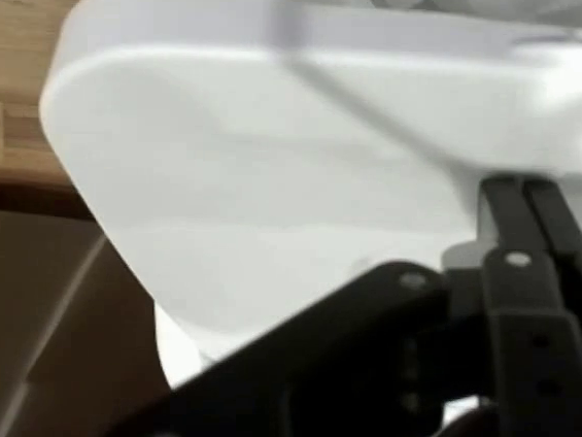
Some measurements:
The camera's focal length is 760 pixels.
The estimated depth of the point at (521, 273) from the camera is 12.4 cm.
Seen from the camera, the point at (469, 146) lies at a depth of 16.1 cm.
The point at (479, 270) appears at a camera distance of 12.8 cm.
